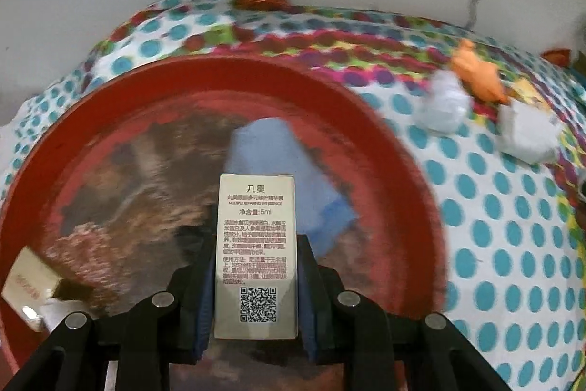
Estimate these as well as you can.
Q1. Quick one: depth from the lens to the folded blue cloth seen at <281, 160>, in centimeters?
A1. 18.2 cm

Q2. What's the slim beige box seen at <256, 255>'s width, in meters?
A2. 0.028 m

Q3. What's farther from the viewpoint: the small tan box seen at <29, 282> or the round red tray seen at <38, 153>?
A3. the round red tray

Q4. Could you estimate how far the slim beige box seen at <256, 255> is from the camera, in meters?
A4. 0.099 m

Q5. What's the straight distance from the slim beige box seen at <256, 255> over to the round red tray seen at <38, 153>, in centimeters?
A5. 21.8 cm

